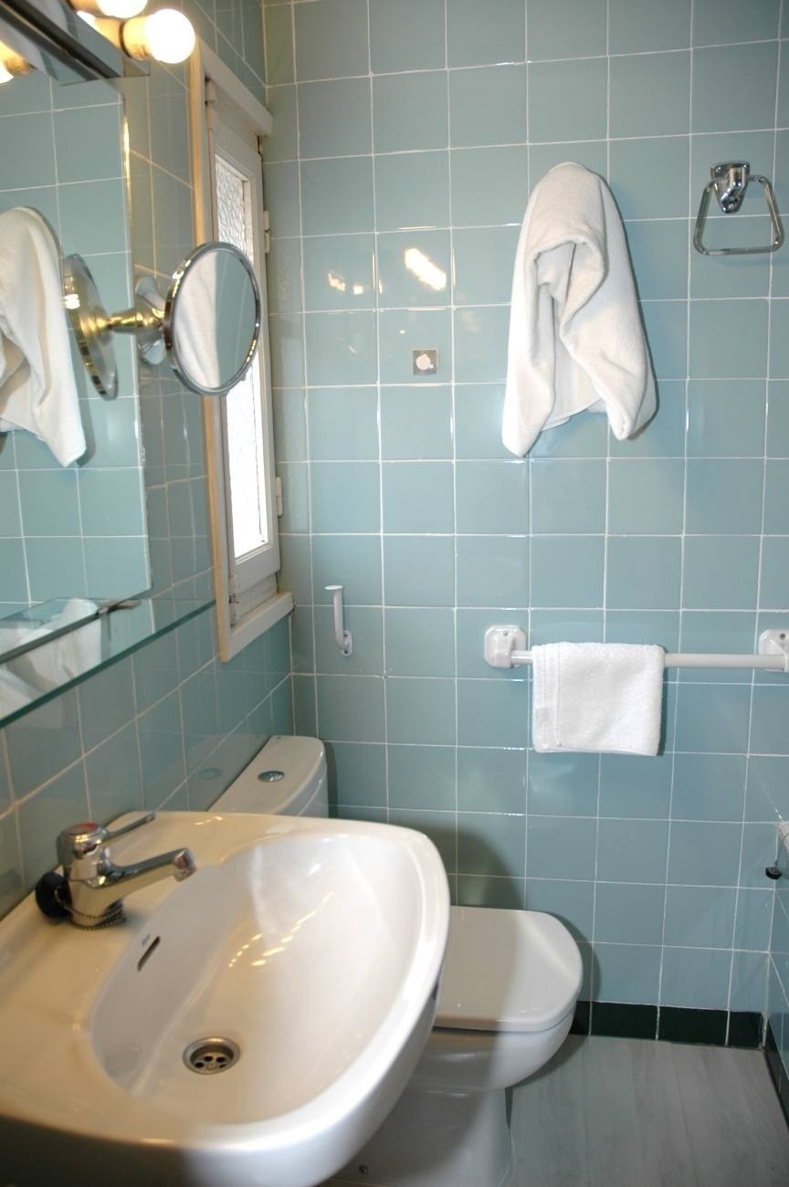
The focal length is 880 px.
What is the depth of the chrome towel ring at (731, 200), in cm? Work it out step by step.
Edges: (738, 161), (738, 256)
Physical size ≈ 18.6 cm
Size in pixels = 256 − 161 = 95 px
Depth = focal length × physical size ÷ size in pixels = 880 × 18.6 ÷ 95 = 172.3 cm
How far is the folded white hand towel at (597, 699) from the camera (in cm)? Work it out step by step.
Edges: (531, 699), (662, 699)
Physical size ≈ 28.8 cm
Size in pixels = 662 − 531 = 131 px
Depth = focal length × physical size ÷ size in pixels = 880 × 28.8 ÷ 131 = 193.5 cm
